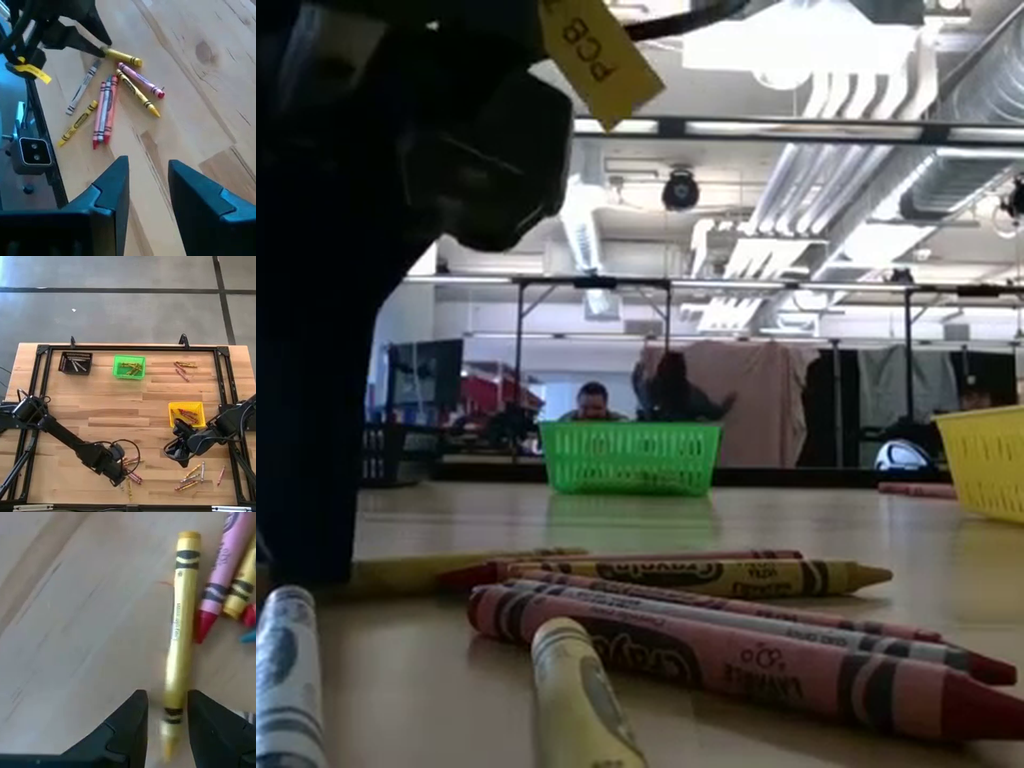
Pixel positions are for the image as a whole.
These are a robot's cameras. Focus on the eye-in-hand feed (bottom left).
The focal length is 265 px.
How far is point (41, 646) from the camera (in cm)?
10.2
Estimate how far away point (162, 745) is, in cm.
11.5
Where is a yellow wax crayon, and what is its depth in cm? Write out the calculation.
Pixel: (178, 638)
Endpoints: (170, 759), (190, 531)
Apparent span = sqrt((190 - 170)^2 + (759 - 531)^2) = 229 px
Real span: about 9.2 cm
Distance = focal length * real span / apparent span = 265 * 9.2 / 229 = 10.6 cm
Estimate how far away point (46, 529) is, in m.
0.10
